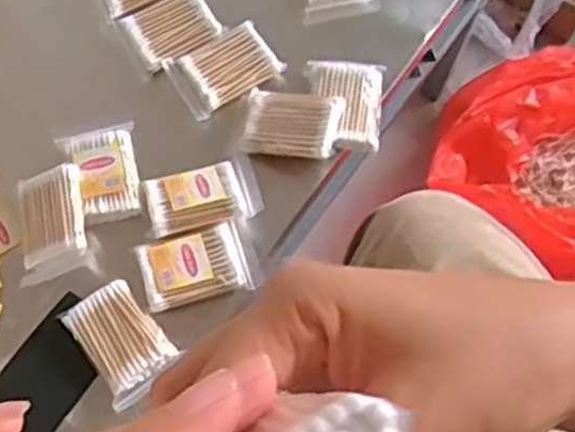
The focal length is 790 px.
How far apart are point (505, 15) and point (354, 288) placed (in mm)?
1128

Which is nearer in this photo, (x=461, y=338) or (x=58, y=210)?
(x=461, y=338)

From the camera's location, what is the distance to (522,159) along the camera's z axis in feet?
3.719

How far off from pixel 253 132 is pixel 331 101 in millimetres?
67

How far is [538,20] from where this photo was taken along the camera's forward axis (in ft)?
3.820

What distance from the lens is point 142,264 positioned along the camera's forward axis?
59.8 centimetres

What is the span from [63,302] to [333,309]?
42.9cm

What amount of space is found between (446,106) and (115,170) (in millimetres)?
626

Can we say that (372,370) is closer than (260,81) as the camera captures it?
Yes

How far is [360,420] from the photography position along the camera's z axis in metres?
0.144

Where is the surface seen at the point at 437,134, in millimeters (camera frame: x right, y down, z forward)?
(202, -110, 1120)

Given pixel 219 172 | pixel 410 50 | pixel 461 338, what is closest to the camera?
pixel 461 338

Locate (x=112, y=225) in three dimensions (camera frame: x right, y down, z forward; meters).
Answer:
(-0.143, 0.008, 0.626)

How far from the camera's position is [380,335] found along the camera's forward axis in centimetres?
21.1

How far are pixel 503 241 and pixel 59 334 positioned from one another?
1.160ft

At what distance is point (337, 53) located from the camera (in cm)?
70.6

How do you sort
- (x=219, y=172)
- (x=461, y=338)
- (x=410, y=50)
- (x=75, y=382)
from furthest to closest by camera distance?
(x=410, y=50), (x=219, y=172), (x=75, y=382), (x=461, y=338)

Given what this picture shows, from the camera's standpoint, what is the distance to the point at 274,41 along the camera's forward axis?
0.694 meters

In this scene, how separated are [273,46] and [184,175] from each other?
0.469 ft

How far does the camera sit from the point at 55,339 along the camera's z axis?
0.582m

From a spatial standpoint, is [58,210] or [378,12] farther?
[378,12]

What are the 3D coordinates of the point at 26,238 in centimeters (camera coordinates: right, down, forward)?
(-20.8, 1.8, 60.7)

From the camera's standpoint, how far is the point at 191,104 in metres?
0.660
